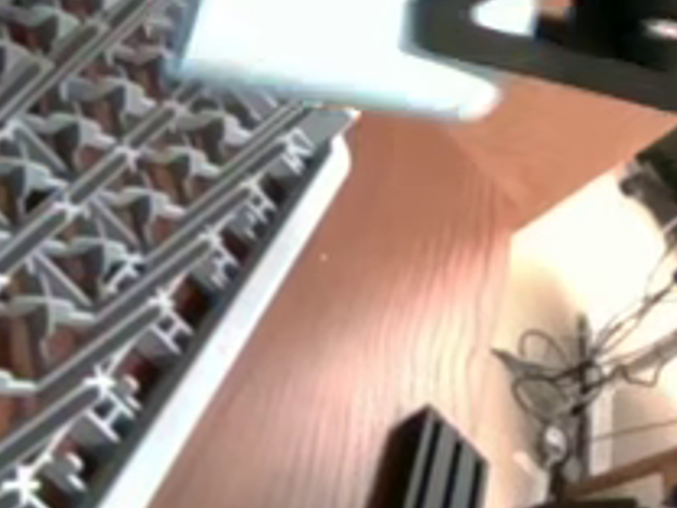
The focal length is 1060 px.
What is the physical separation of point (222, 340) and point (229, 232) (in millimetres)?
94

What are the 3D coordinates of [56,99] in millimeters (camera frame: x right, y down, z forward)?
(-150, -84, 584)

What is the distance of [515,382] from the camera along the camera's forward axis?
2.689 meters

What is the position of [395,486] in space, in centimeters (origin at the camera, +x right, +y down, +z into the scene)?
(3.6, 13.7, 65.3)

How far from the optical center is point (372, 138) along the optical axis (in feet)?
2.835

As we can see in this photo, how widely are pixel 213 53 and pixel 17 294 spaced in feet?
0.932

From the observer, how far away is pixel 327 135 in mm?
742

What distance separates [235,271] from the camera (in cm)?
62.0

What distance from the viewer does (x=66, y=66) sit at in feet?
1.904

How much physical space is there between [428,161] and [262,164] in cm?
27.2

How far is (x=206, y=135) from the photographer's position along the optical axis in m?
0.666

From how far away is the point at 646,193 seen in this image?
138.26 inches

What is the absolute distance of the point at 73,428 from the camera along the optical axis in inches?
19.20

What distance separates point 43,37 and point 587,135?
52.9 cm

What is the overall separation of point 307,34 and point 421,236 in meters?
0.588

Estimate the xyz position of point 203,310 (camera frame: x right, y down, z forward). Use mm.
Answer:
(-71, 29, 597)

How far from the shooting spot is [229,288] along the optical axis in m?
0.608

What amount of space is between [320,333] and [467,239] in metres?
0.252
